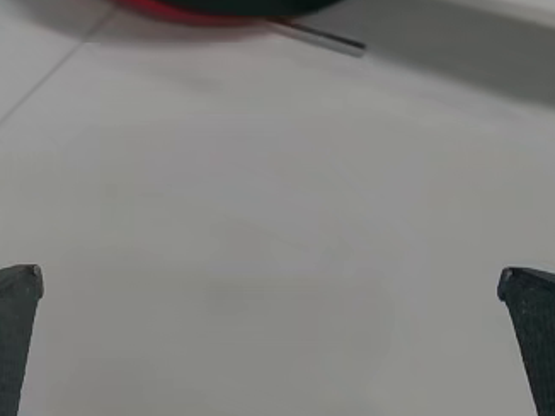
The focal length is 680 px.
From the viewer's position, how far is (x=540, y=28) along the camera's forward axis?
34.7 centimetres

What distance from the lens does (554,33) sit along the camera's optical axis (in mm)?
344

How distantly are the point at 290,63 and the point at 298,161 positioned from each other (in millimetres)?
67

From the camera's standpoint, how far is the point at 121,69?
31.9 centimetres

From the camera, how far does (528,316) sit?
9.6cm

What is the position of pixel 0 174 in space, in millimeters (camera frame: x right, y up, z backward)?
(-115, 14, -269)

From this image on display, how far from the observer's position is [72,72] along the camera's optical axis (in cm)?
31.7

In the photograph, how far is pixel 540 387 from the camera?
9.4 cm

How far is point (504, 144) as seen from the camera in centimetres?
28.8

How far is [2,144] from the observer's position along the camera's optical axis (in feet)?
0.924

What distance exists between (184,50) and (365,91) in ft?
0.296

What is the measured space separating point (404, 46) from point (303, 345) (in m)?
0.177

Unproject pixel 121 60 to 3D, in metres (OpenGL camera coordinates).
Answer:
(-0.076, 0.072, -0.324)

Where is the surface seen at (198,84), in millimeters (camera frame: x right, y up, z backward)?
(-37, 57, -312)

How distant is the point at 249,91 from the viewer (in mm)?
310

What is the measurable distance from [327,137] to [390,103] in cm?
3.7

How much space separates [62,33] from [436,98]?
187mm
